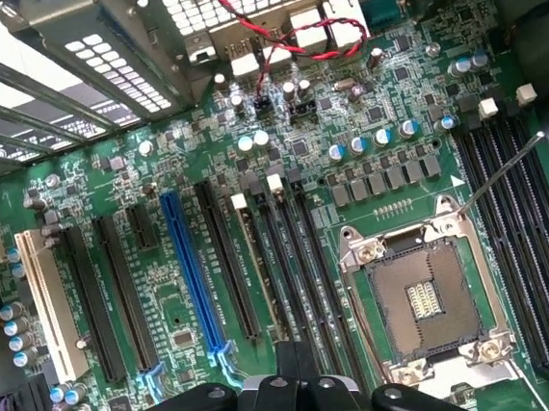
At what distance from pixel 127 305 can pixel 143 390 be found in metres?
0.053

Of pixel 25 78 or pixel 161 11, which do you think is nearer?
pixel 25 78

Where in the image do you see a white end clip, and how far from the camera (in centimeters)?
(239, 202), 19.5 centimeters

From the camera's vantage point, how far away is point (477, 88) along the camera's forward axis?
213 millimetres

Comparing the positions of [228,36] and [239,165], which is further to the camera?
[239,165]

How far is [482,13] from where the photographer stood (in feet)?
0.703

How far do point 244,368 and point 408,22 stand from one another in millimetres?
217

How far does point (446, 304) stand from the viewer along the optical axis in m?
0.209

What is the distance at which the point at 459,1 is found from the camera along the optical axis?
0.215 metres

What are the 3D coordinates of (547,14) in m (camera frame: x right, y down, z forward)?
(0.132, -0.092, 0.186)

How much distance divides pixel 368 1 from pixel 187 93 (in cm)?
10.9

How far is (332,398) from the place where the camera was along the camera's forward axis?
90mm

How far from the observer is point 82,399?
0.214m

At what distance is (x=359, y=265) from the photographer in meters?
0.212

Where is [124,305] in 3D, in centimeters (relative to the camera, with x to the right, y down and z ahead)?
(-8.2, 5.5, 20.5)

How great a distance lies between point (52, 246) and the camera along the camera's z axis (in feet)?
0.706

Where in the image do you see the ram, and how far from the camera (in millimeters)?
[262, 273], 213 millimeters

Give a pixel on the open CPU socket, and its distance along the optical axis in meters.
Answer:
(431, 297), 0.211 meters

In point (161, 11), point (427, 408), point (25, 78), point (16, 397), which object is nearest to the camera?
point (427, 408)

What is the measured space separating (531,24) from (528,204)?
0.093 meters
